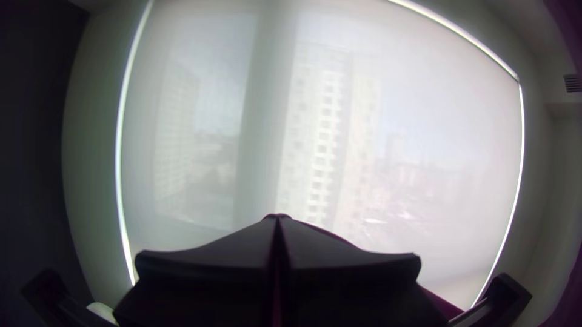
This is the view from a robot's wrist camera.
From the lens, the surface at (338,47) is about 545 mm away.
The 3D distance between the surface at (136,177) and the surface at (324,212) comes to 658 mm.
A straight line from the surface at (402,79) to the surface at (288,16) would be 417 mm long.
